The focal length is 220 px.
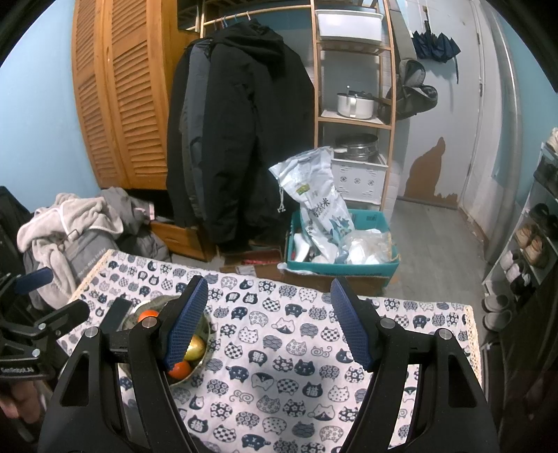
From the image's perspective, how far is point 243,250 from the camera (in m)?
1.008

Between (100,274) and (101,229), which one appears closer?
(100,274)

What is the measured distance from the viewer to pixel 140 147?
2.511 feet

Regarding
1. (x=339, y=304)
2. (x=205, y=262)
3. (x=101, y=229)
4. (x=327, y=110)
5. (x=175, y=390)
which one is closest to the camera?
(x=339, y=304)

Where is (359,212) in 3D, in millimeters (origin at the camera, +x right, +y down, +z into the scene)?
(338, -48, 761)

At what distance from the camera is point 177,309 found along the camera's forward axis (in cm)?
8.3

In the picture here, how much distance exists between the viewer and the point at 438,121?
104.6cm

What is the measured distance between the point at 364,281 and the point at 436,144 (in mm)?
1331

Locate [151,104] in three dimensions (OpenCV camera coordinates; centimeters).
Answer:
(-44.7, -46.0, 63.2)

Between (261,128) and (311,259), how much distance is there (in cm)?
43.3

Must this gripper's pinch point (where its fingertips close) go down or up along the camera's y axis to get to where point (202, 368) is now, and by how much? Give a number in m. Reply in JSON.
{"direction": "down", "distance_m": 0.244}

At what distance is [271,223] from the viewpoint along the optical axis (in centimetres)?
76.9

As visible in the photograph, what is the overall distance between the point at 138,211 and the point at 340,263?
923 mm

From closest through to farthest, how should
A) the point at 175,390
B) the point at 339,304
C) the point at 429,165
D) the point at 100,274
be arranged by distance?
the point at 339,304 → the point at 175,390 → the point at 100,274 → the point at 429,165

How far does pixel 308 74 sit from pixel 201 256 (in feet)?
3.336

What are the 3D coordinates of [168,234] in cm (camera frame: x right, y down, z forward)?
(-52.6, 4.7, 103.6)

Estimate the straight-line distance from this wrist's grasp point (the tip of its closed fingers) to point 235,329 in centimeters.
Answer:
33.9

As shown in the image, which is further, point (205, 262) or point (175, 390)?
point (205, 262)

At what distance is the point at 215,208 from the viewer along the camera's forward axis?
676mm

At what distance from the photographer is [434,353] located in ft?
0.177

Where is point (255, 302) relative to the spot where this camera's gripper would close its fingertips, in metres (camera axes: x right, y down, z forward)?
(-0.032, 0.136, 0.333)

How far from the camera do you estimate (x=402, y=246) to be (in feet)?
3.581

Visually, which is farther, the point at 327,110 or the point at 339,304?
the point at 327,110

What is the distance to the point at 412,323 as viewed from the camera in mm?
375

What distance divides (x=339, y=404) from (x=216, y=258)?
0.929 meters

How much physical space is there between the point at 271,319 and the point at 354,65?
1.055 m

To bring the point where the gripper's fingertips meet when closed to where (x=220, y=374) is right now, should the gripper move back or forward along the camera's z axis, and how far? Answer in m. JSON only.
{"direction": "forward", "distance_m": 0.195}
